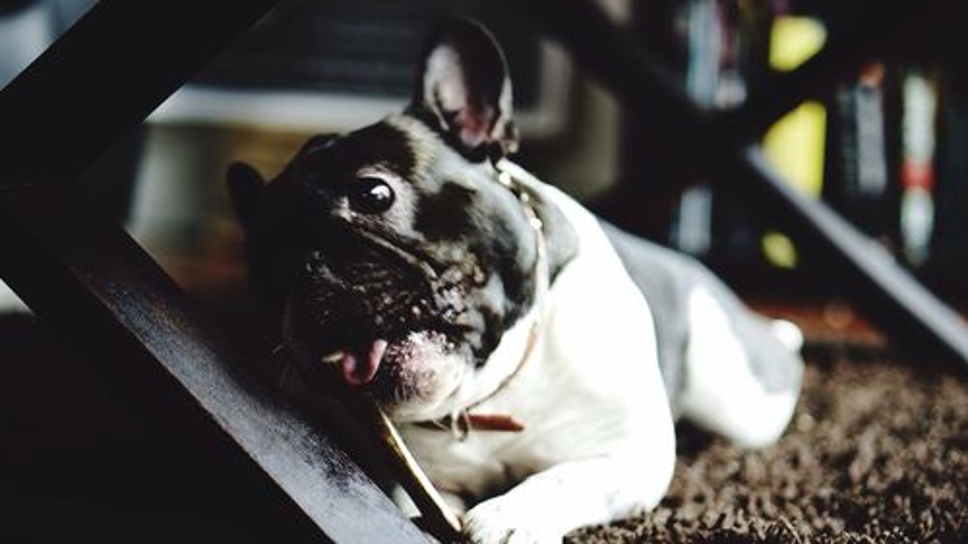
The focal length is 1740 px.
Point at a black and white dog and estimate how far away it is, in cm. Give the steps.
Position in the image: (504, 312)
Edge pixels: (237, 165), (767, 444)
Span in pixels = sqrt((767 - 237)^2 + (444 - 165)^2) = 599 px
Real span: about 36.0 cm
Distance = focal length * real span / span in pixels = 1740 * 36.0 / 599 = 104.6 cm
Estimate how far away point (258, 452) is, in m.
0.88
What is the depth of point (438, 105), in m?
1.05
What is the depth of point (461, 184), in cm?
101.4
